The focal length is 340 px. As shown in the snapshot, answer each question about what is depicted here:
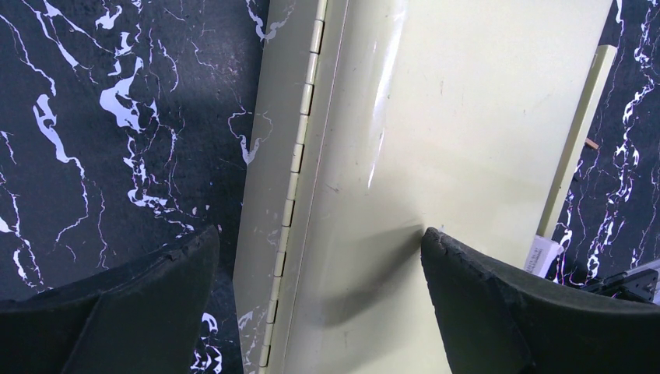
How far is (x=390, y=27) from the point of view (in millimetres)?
116

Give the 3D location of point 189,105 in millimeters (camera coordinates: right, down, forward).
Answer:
(-114, -72, 284)

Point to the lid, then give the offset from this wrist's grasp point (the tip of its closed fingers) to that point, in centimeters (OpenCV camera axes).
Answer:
[436, 117], offset (4.8, -4.7, -1.4)

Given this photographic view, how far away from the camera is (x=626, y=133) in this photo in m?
0.458

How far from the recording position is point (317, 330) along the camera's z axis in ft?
0.461

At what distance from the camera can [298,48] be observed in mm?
160

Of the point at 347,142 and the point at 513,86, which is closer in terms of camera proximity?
the point at 347,142

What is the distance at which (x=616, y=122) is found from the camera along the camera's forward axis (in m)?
0.447

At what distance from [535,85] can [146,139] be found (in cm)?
27.8

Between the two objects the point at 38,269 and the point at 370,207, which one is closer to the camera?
the point at 370,207

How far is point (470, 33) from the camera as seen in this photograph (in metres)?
0.132

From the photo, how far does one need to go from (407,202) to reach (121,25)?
258mm

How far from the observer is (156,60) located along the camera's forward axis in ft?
0.879

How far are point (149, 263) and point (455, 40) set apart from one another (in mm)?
133

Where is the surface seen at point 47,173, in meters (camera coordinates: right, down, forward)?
(-0.221, -0.014, 0.265)

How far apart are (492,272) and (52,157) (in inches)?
12.47

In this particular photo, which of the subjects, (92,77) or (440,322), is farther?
(92,77)

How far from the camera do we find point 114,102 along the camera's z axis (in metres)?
0.266
